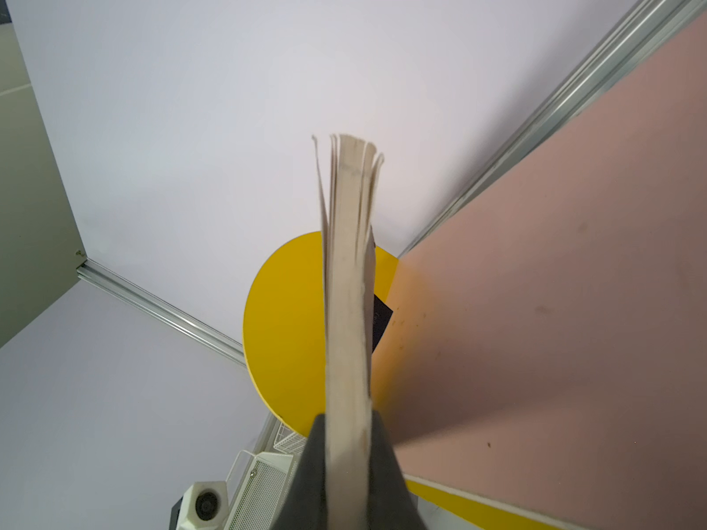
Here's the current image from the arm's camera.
Prompt: distance from camera to the point at (0, 177)? (Unit: m) Reply in plain English.
Response: Maybe 1.279 m.

Prompt: distance from camera to the point at (135, 207)? (Unit: m) Reply in plain English.
Response: Maybe 0.487 m.

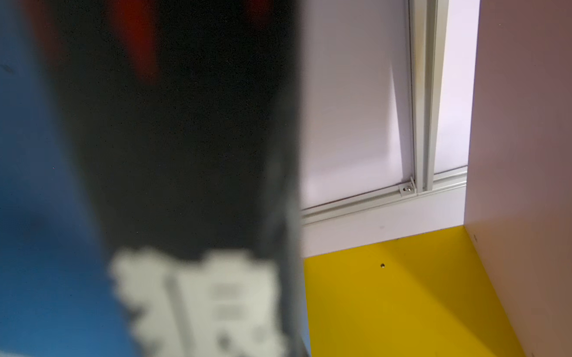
Prompt: distance from camera to the point at (467, 248)? (Unit: m) Reply in plain English.
Response: Maybe 0.438 m.

Prompt: distance from camera to the point at (440, 163)? (Unit: m) Reply in plain English.
Response: Maybe 0.605 m.

